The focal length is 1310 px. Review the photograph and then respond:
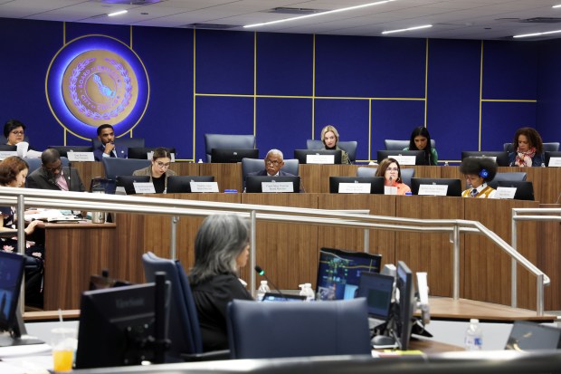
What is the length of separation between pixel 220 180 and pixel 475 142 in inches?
363

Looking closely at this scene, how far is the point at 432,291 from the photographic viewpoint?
10.4m

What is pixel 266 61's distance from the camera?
67.0ft

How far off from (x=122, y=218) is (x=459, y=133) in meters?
13.3

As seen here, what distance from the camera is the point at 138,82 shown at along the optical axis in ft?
63.7

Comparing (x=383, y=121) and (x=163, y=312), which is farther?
(x=383, y=121)

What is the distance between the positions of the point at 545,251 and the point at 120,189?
3313mm

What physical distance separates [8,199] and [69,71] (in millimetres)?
12438

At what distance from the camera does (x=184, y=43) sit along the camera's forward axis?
65.0ft

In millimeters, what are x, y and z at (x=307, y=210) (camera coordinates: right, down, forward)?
(157, 139, 7698)

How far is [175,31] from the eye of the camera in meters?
19.7

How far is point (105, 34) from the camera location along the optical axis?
19128mm

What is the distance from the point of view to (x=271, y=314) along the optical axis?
4013 millimetres

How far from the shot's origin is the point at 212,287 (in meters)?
5.27

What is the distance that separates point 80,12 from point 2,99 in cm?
211

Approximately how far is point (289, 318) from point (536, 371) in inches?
86.5

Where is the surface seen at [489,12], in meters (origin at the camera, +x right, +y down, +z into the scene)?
(2.66, -2.23, 16.65)

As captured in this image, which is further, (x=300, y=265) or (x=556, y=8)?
(x=556, y=8)

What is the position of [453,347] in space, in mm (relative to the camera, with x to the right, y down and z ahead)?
(722, 668, 5444)

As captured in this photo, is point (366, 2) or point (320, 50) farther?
point (320, 50)

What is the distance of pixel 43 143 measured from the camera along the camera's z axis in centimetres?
1863

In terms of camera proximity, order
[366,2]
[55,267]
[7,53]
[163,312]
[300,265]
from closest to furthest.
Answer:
1. [163,312]
2. [55,267]
3. [300,265]
4. [366,2]
5. [7,53]

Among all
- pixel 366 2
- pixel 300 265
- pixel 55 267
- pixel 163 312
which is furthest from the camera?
pixel 366 2
